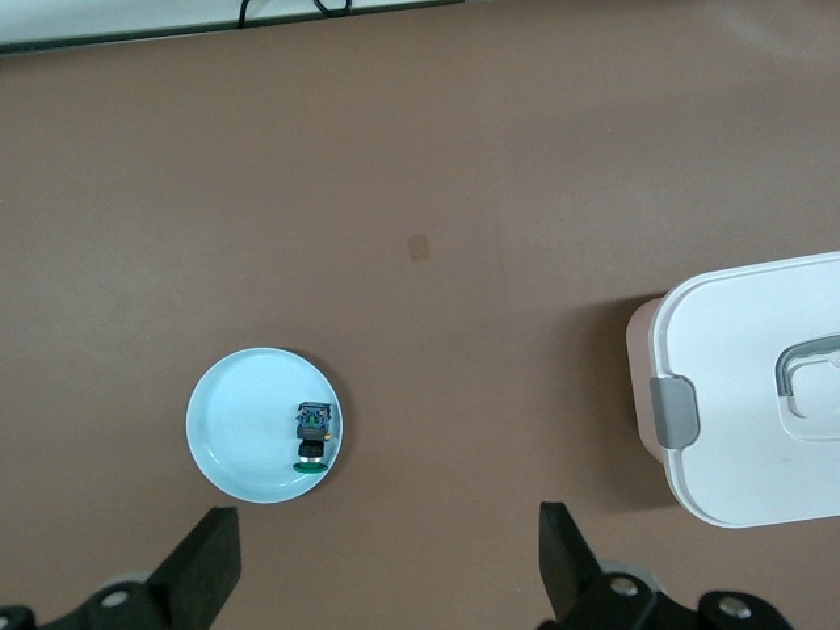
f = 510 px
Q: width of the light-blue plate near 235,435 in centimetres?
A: approximately 18.5 cm
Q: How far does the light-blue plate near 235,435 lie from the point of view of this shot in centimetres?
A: approximately 60.8 cm
